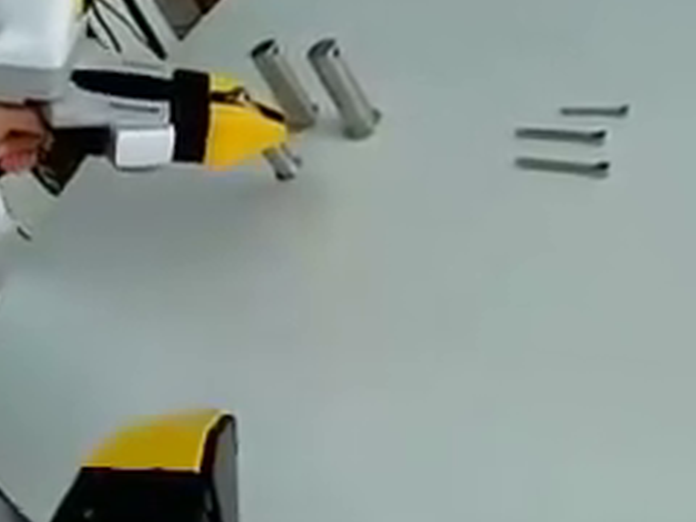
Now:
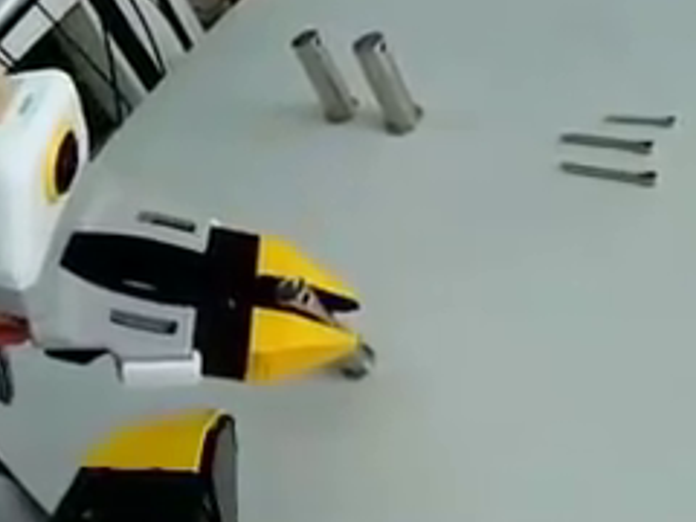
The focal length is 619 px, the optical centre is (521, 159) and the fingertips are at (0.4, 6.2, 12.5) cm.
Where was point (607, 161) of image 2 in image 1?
[561, 154]
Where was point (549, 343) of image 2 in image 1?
[510, 341]
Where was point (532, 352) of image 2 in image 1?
[494, 351]
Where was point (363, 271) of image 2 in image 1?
[328, 280]
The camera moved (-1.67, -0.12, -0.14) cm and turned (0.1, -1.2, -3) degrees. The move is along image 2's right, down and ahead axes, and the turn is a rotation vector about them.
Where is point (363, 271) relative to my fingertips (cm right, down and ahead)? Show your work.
Same point in image 1: (328, 280)
Lens distortion: too large to triangulate
Estimated depth ≈ 30.9 cm
Right of the camera ≈ -8.1 cm
Down from the camera ≈ 5.8 cm
Offset = (right, down, depth) − fingertips = (-8.1, 5.8, 30.9) − (0.4, 6.2, 12.5) = (-8.5, -0.4, 18.4) cm
Is that point where the fingertips would close? no
